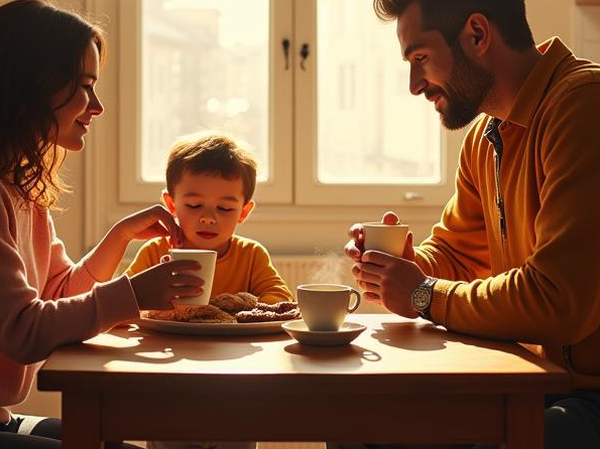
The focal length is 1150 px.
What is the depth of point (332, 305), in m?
1.771
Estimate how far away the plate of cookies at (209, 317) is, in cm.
190.1
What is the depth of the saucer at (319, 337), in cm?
174.7
